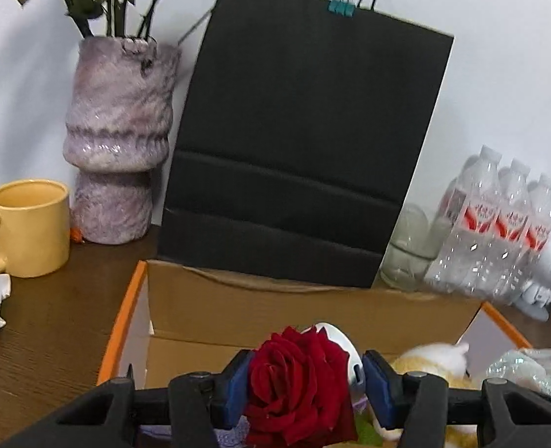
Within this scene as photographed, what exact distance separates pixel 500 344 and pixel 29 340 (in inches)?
16.70

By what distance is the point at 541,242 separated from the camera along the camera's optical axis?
0.466 meters

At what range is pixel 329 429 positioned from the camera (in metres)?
0.111

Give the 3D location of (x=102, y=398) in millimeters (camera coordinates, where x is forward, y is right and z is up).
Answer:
(81, -47, -44)

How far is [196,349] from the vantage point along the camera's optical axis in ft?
0.929

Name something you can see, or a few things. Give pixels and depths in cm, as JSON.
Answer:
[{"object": "yellow mug", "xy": [30, 229], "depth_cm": 29.8}, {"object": "open cardboard box", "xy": [263, 305], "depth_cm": 28.8}]

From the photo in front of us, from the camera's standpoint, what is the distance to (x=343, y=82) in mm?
353

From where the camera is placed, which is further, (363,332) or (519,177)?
(519,177)

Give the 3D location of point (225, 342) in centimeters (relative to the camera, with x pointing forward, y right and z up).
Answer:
(29.5, -4.3, -9.8)

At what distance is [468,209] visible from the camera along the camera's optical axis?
0.455 metres

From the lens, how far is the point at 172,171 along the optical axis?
14.86 inches

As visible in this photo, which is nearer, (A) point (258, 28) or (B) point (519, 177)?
(A) point (258, 28)

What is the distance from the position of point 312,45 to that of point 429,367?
31.6 cm

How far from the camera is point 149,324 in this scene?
0.272m

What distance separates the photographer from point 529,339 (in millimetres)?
420

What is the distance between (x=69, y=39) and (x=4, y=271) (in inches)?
13.31

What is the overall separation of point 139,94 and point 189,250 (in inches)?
7.12

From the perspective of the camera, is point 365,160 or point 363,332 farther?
point 365,160
